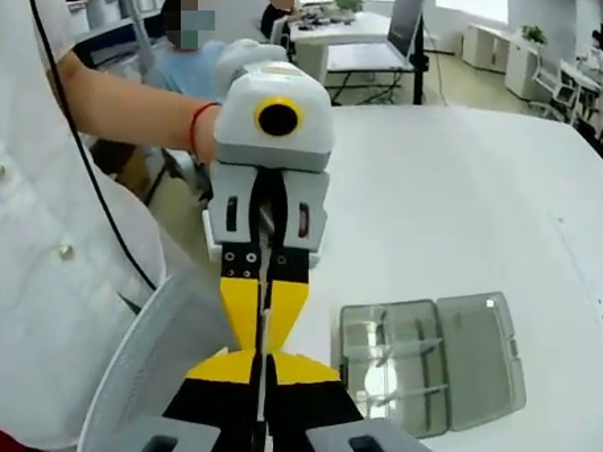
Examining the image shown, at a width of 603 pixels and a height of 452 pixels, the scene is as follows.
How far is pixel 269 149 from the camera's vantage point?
16.8cm

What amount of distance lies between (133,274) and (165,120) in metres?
0.17

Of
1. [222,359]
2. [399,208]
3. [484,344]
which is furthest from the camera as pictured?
[399,208]

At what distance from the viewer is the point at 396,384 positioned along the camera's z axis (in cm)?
27.5

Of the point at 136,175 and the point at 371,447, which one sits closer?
the point at 371,447

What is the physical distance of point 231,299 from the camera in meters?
0.14

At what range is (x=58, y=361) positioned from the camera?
0.13 metres

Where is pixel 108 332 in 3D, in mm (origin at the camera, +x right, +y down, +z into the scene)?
(-157, 90, 179)

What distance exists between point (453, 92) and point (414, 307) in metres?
3.21

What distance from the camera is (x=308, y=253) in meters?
0.16

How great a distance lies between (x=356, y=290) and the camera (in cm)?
36.7

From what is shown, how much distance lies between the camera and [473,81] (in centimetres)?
289.9

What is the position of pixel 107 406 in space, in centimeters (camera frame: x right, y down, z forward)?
(-15.0, 14.8, 14.8)

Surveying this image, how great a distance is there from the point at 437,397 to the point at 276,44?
2.52 m

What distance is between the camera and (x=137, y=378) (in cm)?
18.4

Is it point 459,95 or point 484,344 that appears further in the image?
point 459,95

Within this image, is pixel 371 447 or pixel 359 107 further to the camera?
pixel 359 107

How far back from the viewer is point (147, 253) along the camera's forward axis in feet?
0.87

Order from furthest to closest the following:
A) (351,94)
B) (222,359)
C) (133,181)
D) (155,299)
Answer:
(351,94)
(133,181)
(155,299)
(222,359)

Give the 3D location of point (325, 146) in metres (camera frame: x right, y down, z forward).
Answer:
(0.016, -0.049, 0.170)

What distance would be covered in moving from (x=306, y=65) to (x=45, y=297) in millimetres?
2818

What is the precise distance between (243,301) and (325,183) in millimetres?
96

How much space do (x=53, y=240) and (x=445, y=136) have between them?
0.76m
